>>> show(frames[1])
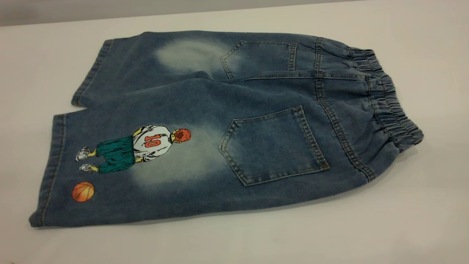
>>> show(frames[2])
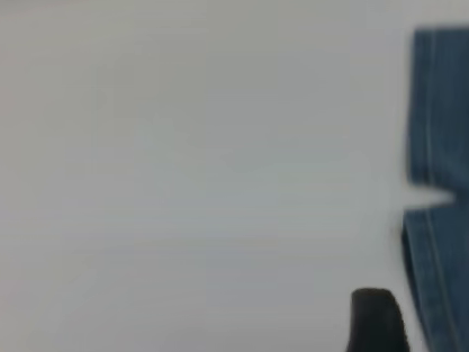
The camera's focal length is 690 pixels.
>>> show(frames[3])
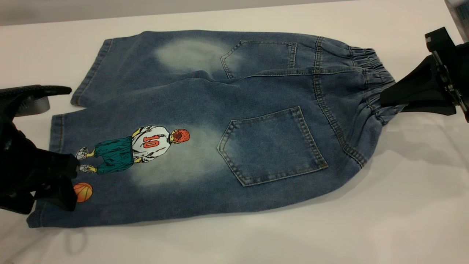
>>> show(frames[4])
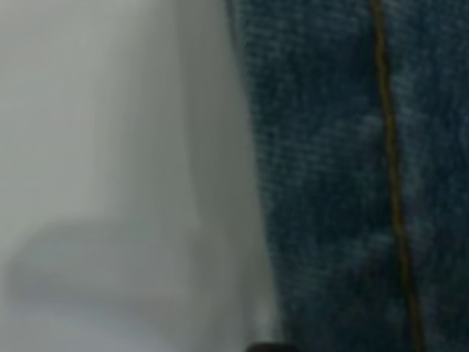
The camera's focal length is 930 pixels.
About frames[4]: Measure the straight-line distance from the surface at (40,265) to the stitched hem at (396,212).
I get 1.9in.
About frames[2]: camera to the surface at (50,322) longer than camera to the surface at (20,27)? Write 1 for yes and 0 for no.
0
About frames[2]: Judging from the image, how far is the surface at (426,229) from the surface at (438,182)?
2.0in
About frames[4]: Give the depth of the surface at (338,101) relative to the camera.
4.4in or so.
